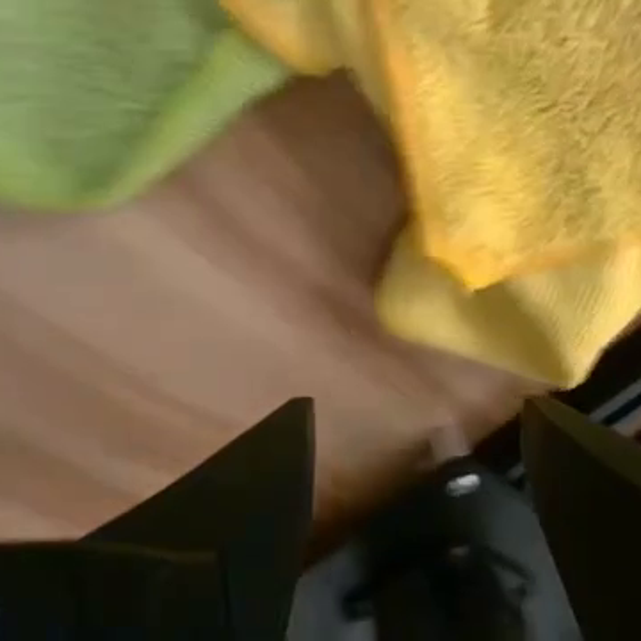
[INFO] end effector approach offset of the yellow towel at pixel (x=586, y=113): 0.06 m
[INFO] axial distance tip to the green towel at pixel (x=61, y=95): 0.06 m
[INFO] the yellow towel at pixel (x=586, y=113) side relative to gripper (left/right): Right
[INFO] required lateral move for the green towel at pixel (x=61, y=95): Left
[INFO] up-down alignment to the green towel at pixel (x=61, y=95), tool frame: 0.06 m up
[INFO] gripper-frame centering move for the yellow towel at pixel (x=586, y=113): 0.05 m right; 0.05 m up
